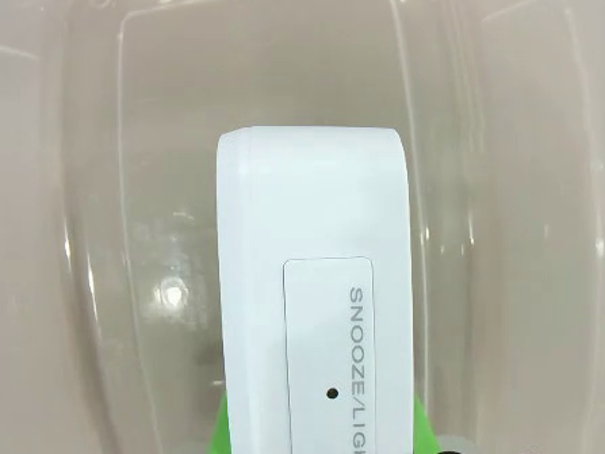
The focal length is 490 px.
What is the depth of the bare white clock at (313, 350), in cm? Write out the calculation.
True size: about 4.2 cm
Edge pixels: (225, 354), (411, 347)
Apparent size = sqrt((411 - 225)^2 + (354 - 347)^2) = 186 px
Depth = focal length * true size / apparent size = 490 * 4.2 / 186 = 11.1 cm
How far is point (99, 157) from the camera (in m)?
0.180
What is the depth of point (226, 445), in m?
0.114
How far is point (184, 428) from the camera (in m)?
0.195
